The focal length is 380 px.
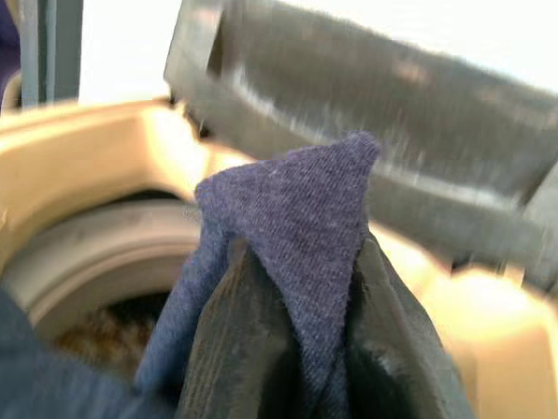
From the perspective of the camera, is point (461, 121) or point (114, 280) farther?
point (114, 280)

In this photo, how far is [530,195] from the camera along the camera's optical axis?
0.298 metres

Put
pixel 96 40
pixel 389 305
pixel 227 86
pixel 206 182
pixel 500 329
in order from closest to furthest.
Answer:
pixel 389 305 < pixel 206 182 < pixel 500 329 < pixel 227 86 < pixel 96 40

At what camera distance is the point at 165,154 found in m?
0.415

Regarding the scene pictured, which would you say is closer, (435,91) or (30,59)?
(435,91)

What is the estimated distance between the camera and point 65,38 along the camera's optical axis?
686mm

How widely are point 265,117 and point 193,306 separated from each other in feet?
0.983

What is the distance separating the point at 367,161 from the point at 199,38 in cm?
36.1

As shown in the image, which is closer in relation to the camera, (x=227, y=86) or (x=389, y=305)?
(x=389, y=305)

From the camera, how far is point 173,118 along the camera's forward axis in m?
0.415

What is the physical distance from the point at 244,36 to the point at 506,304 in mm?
330

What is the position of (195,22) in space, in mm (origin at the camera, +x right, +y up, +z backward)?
(-85, 189, -377)

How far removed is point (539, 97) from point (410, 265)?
164mm

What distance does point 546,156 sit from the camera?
28.8 centimetres

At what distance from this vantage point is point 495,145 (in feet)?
0.992

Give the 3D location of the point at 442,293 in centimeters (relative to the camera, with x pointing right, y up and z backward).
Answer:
(14.1, -7.2, -33.0)

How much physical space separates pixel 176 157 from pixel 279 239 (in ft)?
1.233

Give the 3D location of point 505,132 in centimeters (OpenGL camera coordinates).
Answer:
(17.7, 6.0, -29.7)

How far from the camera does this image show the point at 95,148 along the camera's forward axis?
1.217 ft

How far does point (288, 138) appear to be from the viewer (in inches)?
14.58

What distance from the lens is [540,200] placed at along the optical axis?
0.963 ft

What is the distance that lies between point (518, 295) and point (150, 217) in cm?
37.1

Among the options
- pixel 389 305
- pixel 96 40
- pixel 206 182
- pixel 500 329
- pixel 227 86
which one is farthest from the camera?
pixel 96 40
